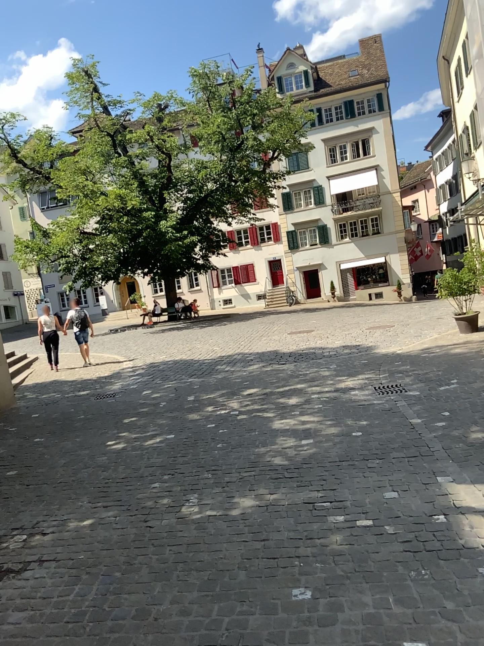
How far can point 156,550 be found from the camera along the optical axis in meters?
3.18

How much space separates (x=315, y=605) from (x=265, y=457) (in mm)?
2224

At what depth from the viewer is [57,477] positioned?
4758mm

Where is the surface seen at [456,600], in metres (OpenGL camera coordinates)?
(0.95, -1.24, -2.38)

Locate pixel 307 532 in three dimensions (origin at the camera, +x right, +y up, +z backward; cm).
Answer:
(38, -125, -319)

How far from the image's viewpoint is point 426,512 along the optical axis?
3273mm

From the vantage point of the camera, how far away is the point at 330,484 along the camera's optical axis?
12.8ft

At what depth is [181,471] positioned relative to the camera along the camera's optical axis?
4.55 metres

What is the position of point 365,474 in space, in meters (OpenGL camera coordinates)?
(0.91, -1.14, -4.01)

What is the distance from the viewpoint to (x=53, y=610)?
269 centimetres

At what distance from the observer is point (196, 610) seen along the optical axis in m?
2.55

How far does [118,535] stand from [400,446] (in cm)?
240

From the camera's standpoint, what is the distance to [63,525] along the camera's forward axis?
372 cm

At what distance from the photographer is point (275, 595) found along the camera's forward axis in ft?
8.50
